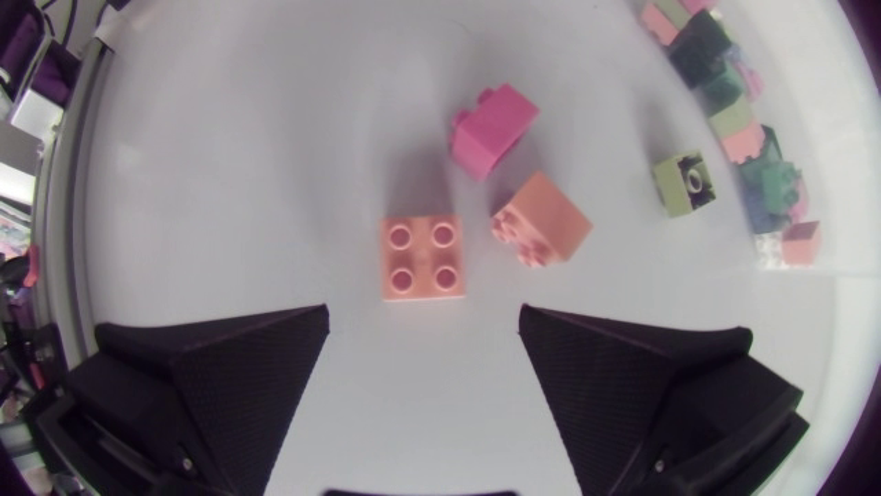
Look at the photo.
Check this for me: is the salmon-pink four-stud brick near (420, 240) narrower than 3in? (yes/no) Yes.
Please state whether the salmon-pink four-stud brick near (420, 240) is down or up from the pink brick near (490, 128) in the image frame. down
